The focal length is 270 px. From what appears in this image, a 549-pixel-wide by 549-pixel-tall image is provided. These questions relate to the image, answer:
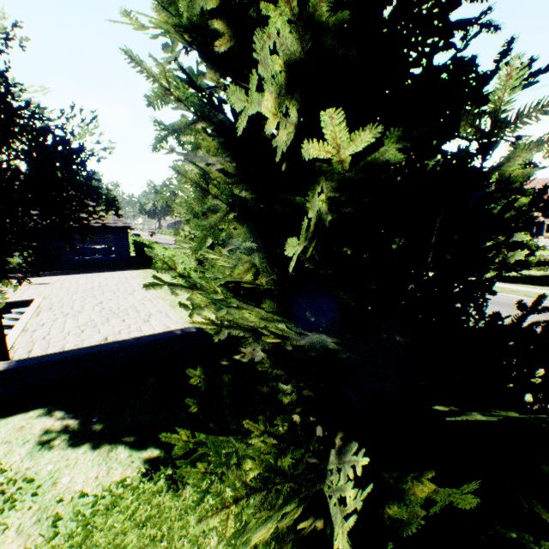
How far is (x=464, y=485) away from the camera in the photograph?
175 centimetres

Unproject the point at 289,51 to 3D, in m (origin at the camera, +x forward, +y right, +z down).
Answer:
(1.78, 0.10, -1.45)

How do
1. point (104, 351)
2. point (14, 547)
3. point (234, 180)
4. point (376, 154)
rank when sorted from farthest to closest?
point (104, 351)
point (14, 547)
point (234, 180)
point (376, 154)

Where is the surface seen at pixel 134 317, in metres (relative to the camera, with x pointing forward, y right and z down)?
(10.80, -5.52, 1.71)

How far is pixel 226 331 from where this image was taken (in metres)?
2.24

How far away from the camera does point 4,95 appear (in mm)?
5477

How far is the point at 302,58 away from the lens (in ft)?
6.01

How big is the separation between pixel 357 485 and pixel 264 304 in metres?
1.99

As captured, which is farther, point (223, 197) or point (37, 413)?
point (37, 413)

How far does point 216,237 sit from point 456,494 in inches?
92.2

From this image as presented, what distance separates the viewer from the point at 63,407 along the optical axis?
18.0 ft

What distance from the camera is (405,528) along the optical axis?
1632mm

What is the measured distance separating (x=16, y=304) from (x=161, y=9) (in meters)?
16.1

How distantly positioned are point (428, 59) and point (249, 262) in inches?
84.0

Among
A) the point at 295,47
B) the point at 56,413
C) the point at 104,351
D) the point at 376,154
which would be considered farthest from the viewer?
the point at 104,351

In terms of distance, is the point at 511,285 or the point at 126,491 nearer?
the point at 126,491

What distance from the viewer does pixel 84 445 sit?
454cm

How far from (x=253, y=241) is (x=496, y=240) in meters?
21.0

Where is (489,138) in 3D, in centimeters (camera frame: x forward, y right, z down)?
(145, 113, -72)

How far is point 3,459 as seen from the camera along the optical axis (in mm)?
4266

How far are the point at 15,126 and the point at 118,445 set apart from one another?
7025mm

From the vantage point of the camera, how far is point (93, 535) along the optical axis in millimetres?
3205

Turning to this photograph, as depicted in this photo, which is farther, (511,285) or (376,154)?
(511,285)
